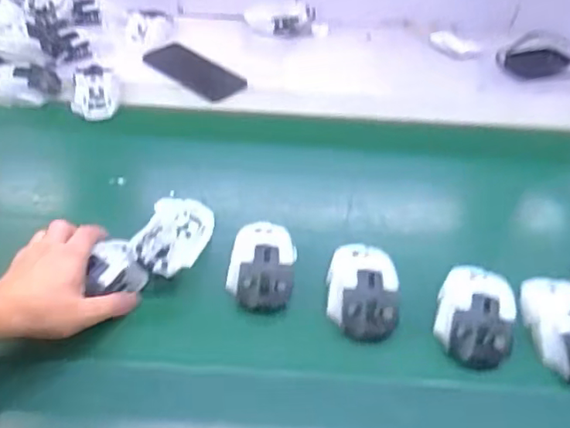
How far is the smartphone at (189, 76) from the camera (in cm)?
87.1
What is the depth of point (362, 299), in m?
0.561
